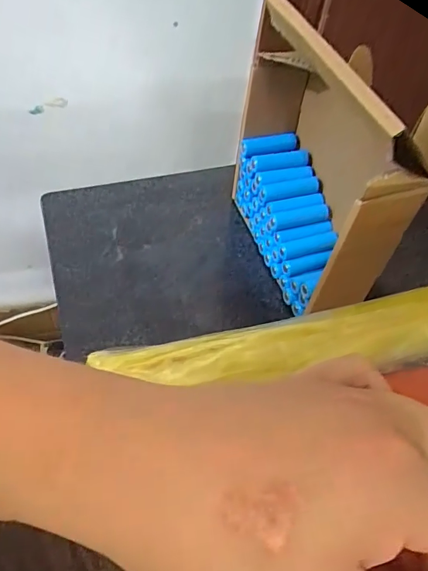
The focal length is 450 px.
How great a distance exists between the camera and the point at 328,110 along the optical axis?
0.369 metres

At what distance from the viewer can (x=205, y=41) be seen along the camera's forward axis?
62.5 centimetres

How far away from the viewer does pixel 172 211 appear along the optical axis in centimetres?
43.2

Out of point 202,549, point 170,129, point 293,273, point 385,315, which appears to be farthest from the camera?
point 170,129

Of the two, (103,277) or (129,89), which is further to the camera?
(129,89)

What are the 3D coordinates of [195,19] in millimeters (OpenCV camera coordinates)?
(-24, -331, 569)

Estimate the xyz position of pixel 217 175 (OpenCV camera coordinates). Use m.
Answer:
(0.003, -0.113, 0.466)

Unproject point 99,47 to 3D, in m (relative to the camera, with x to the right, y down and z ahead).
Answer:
(-0.136, -0.284, 0.540)

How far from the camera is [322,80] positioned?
1.182 ft

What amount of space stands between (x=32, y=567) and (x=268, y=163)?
0.369 metres

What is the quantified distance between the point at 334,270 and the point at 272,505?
0.215 metres

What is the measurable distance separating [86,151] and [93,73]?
0.507ft

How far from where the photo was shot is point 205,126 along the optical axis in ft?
2.468

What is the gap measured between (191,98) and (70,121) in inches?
7.26

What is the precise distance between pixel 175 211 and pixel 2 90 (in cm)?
33.4

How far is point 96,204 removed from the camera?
0.431 m

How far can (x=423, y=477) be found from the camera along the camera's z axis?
119 millimetres

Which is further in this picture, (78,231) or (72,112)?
(72,112)

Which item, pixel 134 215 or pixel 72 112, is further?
pixel 72 112

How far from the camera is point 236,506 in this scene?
11.4cm

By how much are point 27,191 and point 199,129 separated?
0.975 feet

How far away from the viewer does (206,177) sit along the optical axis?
46.3 cm

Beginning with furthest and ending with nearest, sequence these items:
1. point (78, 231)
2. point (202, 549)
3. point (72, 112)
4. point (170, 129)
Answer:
point (170, 129) > point (72, 112) > point (78, 231) > point (202, 549)
